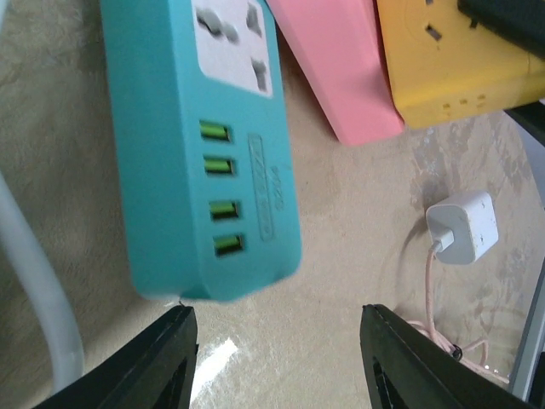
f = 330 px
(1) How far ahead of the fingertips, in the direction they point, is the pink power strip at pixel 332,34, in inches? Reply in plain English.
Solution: Only counting the approach direction, the pink power strip at pixel 332,34 is forward of the fingertip plane by 2.6 inches.
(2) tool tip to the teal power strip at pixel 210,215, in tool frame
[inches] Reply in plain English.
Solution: Measured from the fingertips in the gripper frame, the teal power strip at pixel 210,215 lies 0.7 inches left, 1.3 inches up and 0.1 inches forward.
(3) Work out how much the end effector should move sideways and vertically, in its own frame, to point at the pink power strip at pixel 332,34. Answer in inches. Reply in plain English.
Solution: Aligning the claw with the pink power strip at pixel 332,34 in the gripper's frame takes 0.8 inches right and 3.0 inches up.
